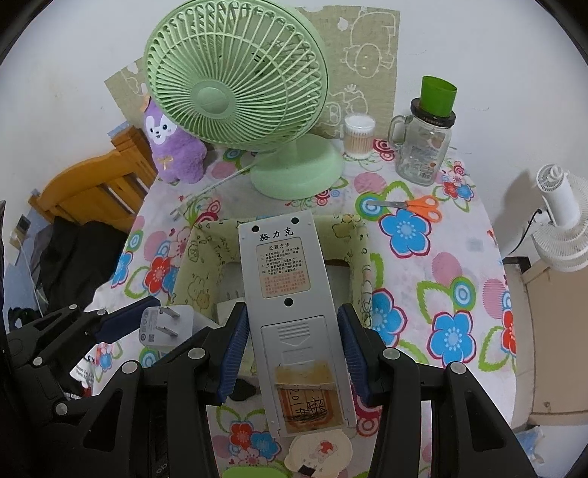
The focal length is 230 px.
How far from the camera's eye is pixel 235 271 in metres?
0.317

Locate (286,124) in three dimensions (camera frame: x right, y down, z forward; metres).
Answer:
(-0.008, -0.124, 0.229)

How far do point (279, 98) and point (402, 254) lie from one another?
0.253 metres

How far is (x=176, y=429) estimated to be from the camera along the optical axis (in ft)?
0.129

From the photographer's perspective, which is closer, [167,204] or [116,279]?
[116,279]

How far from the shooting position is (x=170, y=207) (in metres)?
0.429

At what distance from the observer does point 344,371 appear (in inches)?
3.77

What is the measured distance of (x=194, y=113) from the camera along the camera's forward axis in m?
0.215

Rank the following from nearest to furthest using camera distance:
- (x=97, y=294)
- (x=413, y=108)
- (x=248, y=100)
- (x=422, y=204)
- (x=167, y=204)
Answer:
(x=248, y=100), (x=413, y=108), (x=422, y=204), (x=167, y=204), (x=97, y=294)

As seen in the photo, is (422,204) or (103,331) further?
(422,204)

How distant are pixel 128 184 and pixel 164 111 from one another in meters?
0.450

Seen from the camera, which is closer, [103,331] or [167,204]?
[103,331]

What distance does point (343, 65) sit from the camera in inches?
12.63

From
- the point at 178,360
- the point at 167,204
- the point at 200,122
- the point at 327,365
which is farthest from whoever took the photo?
the point at 167,204

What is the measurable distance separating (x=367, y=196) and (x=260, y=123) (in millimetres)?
218

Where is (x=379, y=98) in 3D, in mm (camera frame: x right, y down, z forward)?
(165, -274, 368)

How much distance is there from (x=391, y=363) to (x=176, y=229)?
1.372ft

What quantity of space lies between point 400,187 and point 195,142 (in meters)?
0.395

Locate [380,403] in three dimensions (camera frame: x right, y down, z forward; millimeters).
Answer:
(30, 55, 60)

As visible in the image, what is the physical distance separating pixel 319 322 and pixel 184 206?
399mm

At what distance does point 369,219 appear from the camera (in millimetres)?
342

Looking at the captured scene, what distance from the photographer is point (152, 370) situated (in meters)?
0.064

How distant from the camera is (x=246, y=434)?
0.684 feet
